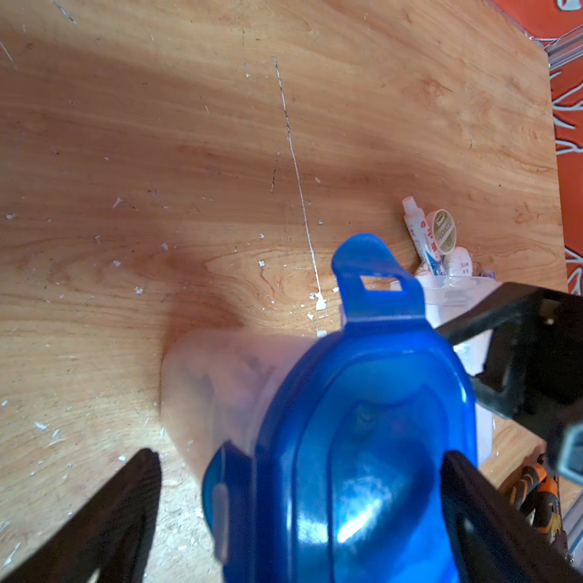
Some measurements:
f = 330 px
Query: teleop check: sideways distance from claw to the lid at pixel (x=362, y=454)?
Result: Right by 1.5 cm
